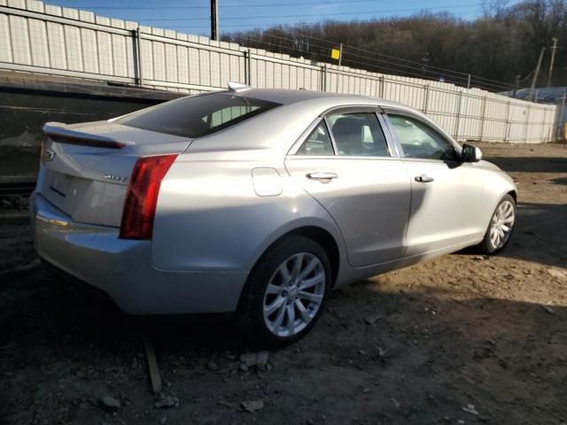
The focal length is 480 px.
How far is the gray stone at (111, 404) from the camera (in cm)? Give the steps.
Opposite edges: (98, 400), (120, 407)
Physical size ≈ 11.2 cm
Size in pixels = sqrt((120 - 98)^2 + (407 - 400)^2) = 23 px
Depth = focal length * physical size / size in pixels = 480 * 11.2 / 23 = 233.7 cm
